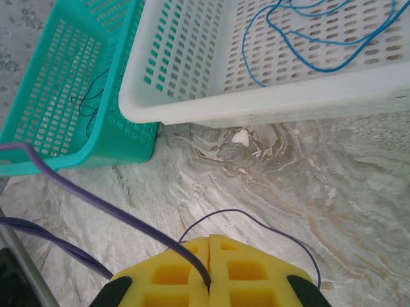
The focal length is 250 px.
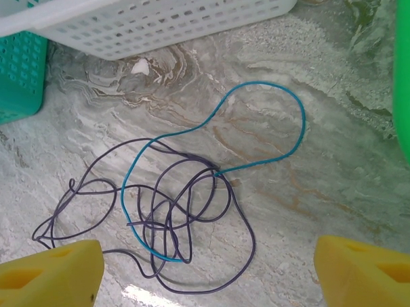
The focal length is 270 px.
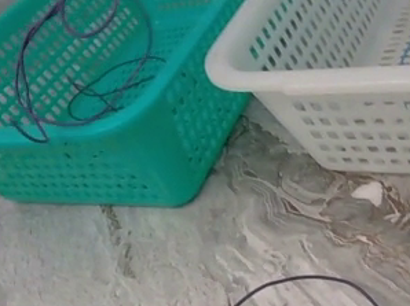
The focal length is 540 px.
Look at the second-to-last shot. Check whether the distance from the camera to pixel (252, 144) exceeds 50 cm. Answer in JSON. {"estimate": false}
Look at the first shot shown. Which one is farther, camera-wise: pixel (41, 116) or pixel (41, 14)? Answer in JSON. {"estimate": "pixel (41, 14)"}
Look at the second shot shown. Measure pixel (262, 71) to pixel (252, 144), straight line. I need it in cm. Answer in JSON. {"estimate_cm": 6.4}
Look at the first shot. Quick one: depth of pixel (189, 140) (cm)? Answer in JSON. {"estimate_cm": 30.7}
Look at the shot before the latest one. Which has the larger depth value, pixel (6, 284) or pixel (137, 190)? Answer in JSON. {"estimate": "pixel (137, 190)"}
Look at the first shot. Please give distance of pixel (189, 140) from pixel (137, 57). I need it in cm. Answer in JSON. {"estimate_cm": 11.3}
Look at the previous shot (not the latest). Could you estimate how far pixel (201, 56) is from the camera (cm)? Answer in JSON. {"estimate_cm": 24.3}
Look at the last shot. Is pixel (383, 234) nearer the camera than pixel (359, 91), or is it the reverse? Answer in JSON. {"estimate": "pixel (359, 91)"}
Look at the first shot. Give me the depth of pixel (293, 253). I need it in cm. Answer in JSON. {"estimate_cm": 20.3}
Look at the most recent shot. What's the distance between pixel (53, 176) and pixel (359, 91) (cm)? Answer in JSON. {"estimate_cm": 24.4}
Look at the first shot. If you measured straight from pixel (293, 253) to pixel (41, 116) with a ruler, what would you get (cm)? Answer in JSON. {"estimate_cm": 42.7}
